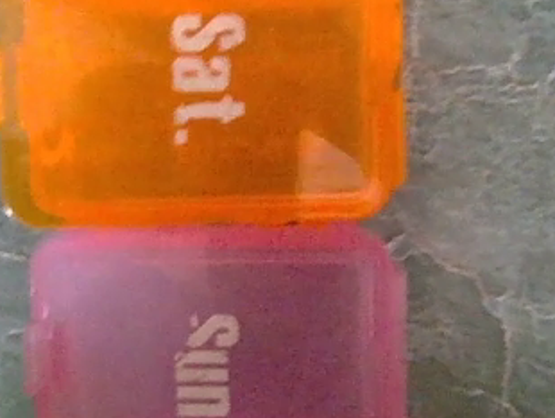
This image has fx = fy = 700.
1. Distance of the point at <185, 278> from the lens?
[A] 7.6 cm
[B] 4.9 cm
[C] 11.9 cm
A
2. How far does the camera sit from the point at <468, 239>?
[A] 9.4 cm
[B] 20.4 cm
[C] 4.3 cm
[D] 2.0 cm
A
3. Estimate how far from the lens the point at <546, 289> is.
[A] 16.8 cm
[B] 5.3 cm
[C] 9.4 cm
C
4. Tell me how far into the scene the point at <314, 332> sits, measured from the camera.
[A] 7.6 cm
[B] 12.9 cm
A
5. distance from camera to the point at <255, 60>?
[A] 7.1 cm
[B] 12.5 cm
A
